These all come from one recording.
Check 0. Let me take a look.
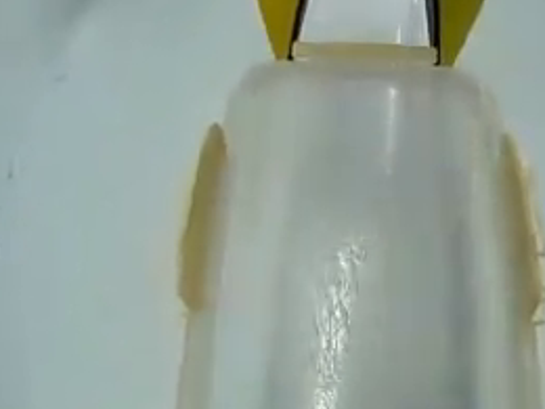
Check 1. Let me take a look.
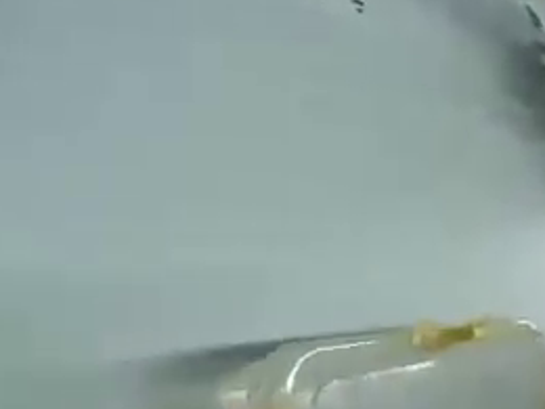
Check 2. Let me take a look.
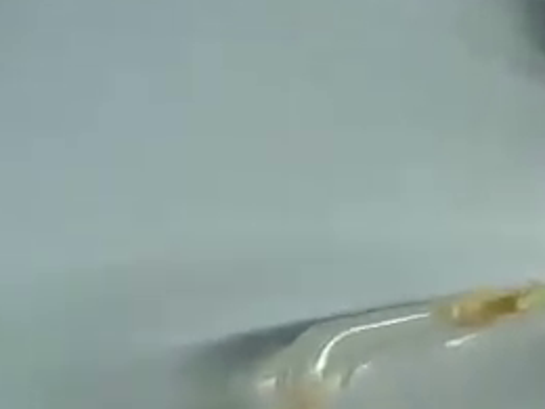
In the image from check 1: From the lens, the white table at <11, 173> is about 17.1 cm away.
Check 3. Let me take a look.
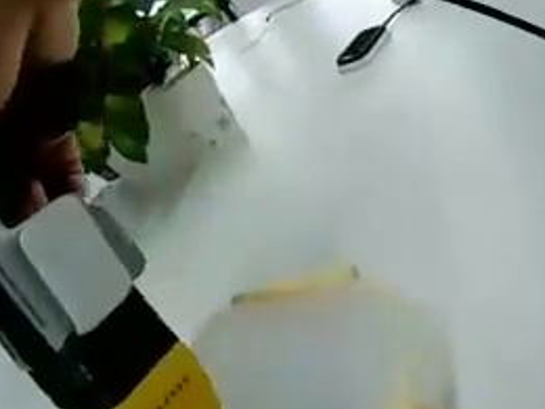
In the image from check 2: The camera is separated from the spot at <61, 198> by 17.4 cm.
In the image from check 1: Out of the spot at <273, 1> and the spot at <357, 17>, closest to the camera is the spot at <273, 1>.
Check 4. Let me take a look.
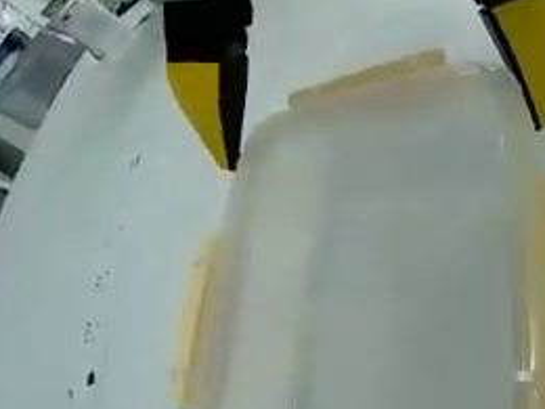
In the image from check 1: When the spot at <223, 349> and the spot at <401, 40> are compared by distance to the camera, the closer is the spot at <223, 349>.
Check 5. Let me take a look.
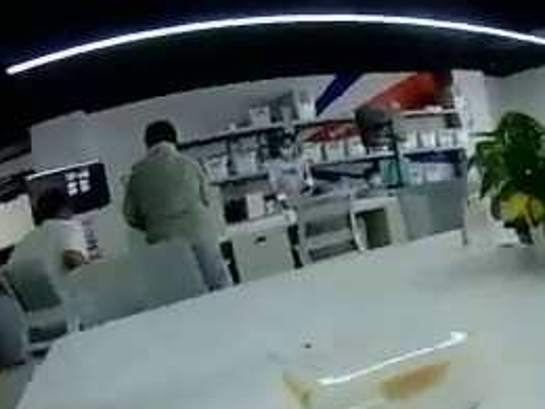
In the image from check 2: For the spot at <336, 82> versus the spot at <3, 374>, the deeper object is the spot at <336, 82>.
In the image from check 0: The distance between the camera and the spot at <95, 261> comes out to 31.5 cm.
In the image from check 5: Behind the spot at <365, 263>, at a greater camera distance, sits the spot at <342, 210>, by 229.8 cm.
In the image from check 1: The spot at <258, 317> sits 20.4 cm from the camera.
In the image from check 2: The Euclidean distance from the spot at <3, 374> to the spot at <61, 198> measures 7.4 cm.
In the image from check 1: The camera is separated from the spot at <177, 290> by 19.0 cm.
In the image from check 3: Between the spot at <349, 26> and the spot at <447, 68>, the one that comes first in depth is the spot at <447, 68>.
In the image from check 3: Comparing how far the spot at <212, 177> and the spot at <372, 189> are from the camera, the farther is the spot at <212, 177>.
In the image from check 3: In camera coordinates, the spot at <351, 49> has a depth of 59.2 cm.
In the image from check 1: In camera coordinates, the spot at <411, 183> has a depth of 29.5 cm.
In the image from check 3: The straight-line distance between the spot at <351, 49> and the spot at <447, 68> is 18.6 cm.
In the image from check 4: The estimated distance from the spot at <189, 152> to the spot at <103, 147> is 21.3 cm.
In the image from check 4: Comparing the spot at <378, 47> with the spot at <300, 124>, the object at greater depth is the spot at <378, 47>.
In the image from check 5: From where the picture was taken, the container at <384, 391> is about 34.6 cm away.
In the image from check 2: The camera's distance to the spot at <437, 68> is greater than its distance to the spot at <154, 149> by 10.8 cm.
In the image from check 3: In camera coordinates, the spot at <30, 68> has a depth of 14.2 cm.
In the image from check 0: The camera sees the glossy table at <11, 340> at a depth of 30.4 cm.
